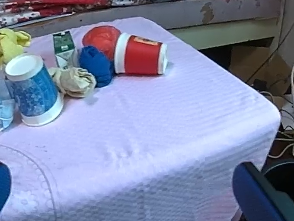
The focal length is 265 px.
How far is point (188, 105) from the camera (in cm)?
36.7
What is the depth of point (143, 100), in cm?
39.1
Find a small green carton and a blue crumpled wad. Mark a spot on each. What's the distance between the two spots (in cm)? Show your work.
Small green carton: pixel (62, 47), depth ≈ 45.6 cm
Blue crumpled wad: pixel (96, 65), depth ≈ 42.7 cm
Gap across the image ≈ 7.2 cm
Depth gap = 45.6 - 42.7 = 2.9 cm
Straight-line distance = sqrt(gap across the image^2 + depth gap^2) = sqrt(7.2^2 + 2.9^2) = 7.8 cm
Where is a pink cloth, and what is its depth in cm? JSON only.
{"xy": [109, 139], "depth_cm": 32.6}
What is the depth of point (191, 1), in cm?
85.2
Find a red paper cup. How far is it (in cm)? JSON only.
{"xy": [139, 53], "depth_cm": 43.1}
